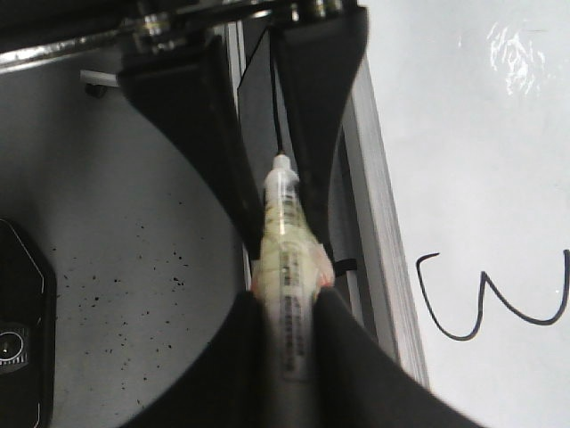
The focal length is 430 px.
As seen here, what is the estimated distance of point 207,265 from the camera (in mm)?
1125

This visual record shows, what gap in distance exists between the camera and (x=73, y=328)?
97.0cm

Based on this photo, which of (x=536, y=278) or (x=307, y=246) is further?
(x=536, y=278)

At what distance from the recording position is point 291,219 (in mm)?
132

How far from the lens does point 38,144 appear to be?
108.4 centimetres

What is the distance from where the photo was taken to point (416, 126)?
1.156 ft

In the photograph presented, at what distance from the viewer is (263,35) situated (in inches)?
26.78

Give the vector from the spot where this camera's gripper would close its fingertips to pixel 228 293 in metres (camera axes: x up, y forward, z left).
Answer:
(-0.197, 1.003, 0.156)

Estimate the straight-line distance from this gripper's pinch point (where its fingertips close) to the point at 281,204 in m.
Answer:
0.04

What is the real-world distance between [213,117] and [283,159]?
0.05 metres

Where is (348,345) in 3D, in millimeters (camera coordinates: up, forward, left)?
(-27, 85, -12)

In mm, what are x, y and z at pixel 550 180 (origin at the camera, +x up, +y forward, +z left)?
(16, 292, -174)

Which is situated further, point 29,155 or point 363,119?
point 29,155

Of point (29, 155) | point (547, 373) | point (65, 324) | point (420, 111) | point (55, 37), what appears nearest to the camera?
point (55, 37)

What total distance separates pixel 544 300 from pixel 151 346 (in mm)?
917

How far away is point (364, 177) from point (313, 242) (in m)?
0.25

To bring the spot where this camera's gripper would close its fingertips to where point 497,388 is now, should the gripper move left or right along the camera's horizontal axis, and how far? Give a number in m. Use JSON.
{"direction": "right", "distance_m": 0.134}

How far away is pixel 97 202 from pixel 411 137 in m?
0.93

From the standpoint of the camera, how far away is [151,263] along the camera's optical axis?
1.08 metres

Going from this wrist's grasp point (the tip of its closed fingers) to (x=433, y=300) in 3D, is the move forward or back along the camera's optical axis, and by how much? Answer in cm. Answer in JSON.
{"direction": "forward", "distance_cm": 20.1}

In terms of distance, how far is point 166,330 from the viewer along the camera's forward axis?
1.04 meters

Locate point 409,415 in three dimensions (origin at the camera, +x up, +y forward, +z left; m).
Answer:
(-0.030, 0.063, -0.017)

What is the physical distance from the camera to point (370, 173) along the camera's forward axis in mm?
364

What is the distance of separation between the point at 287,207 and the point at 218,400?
0.246ft

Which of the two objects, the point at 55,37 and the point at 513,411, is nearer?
the point at 55,37

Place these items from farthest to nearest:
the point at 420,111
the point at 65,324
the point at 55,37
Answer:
1. the point at 65,324
2. the point at 420,111
3. the point at 55,37

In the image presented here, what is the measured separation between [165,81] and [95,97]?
1213 millimetres
